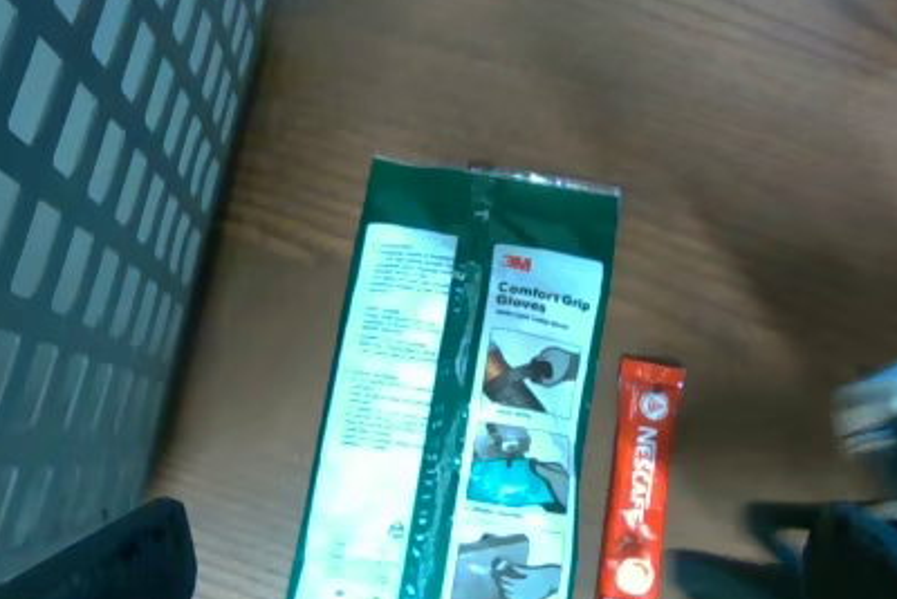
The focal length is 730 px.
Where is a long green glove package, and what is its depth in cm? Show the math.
Location: (431, 577)
Edge pixels: (324, 420), (580, 450)
Apparent size = √((580 - 324)² + (450 - 420)²) = 258 px
True size ≈ 13.0 cm
Distance from the camera = focal length × true size / apparent size = 730 × 13.0 / 258 = 36.8 cm
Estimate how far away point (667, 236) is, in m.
0.407
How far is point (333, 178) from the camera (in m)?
0.404
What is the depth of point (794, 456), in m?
0.381
